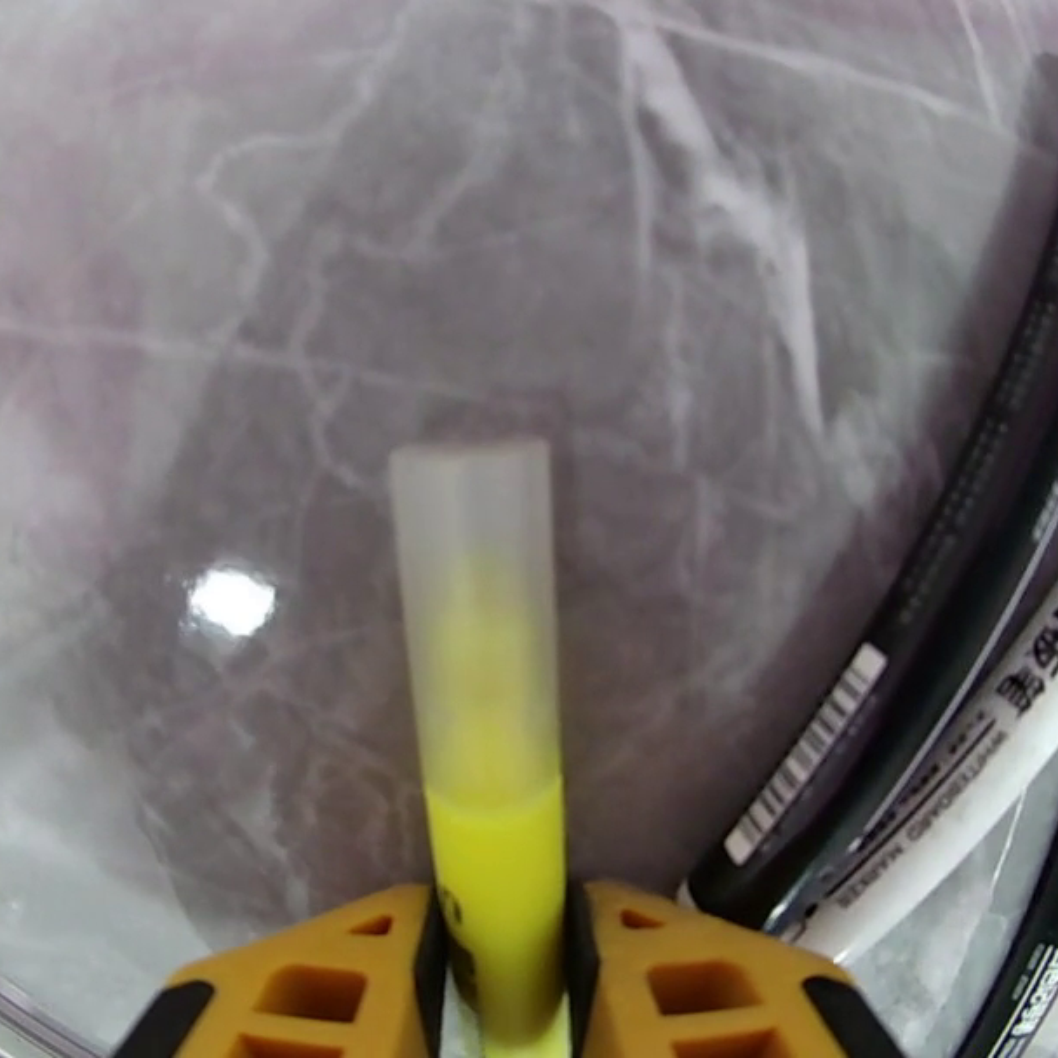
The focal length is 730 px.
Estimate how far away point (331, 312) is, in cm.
7.1
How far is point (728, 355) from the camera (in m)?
0.073
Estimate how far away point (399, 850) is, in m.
0.087
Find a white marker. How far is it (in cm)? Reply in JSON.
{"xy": [1046, 681], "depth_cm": 7.1}
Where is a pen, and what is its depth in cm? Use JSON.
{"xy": [1057, 902], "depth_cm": 8.5}
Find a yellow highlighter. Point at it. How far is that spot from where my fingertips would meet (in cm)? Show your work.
Where the fingertips would meet: pixel (530, 906), depth: about 9.0 cm
Yellow highlighter: pixel (472, 508), depth: about 7.0 cm
Ahead = object depth - fingertip depth = 7.0 - 9.0 = -2.0 cm
Right of the fingertips: about -0.6 cm
Down from the fingertips: about -5.2 cm
Total distance = sqrt(ahead^2 + right^2 + down^2) = sqrt((-2.0)^2 + (-0.6)^2 + (-5.2)^2) = 5.6 cm
